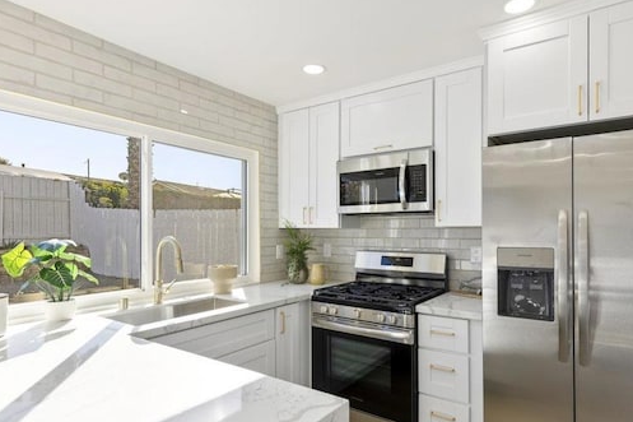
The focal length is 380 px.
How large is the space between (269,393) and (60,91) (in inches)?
78.8

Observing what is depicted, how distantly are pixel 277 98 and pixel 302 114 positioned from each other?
0.77 ft

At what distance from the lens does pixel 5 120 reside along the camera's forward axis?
2.03 m

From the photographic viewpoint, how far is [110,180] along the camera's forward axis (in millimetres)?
2425

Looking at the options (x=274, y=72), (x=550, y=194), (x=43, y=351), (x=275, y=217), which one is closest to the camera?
(x=43, y=351)

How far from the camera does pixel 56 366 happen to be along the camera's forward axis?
1218 mm

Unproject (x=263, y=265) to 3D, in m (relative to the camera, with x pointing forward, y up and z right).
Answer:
(3.25, -0.47, -0.44)

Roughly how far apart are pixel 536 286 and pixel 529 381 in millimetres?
460

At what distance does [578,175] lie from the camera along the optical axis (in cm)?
166

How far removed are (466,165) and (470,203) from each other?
25cm

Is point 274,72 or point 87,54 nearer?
point 87,54

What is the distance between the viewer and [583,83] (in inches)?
70.1

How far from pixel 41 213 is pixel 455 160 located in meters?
2.40

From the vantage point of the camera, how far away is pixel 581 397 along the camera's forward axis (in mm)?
1593

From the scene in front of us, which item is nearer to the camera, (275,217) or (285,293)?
(285,293)

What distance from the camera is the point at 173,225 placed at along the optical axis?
273 cm

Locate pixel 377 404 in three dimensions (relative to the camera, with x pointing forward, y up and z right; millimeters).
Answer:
(2309, -1213, 385)

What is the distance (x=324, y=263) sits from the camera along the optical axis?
3416 millimetres

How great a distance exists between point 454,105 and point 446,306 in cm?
128

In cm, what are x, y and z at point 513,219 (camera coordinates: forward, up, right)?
(182, -5, 97)

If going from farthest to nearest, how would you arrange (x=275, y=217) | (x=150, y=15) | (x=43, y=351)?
(x=275, y=217) > (x=150, y=15) > (x=43, y=351)

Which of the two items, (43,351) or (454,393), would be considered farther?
(454,393)

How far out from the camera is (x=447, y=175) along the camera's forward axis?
2.50 m
